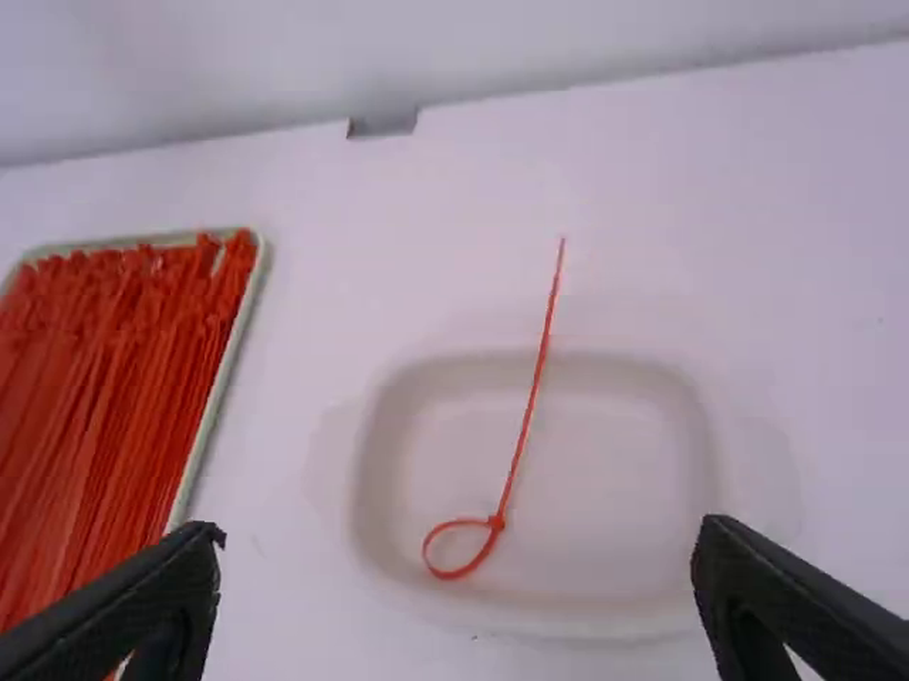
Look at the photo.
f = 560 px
Q1. Estimate the distance between the fingertips and the white dish located at (412,468). Report lengths in cm.
A1. approximately 24 cm

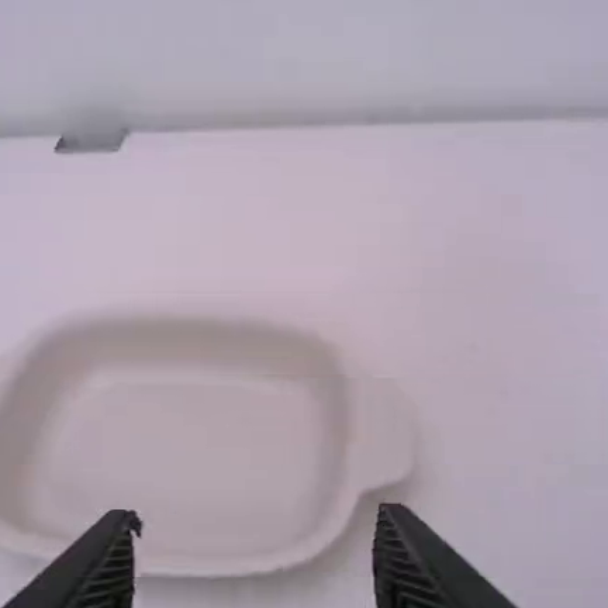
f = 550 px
Q2. Estimate the distance between the fingertips and the white empty dish located at (176,434). Report lengths in cm.
A2. approximately 22 cm

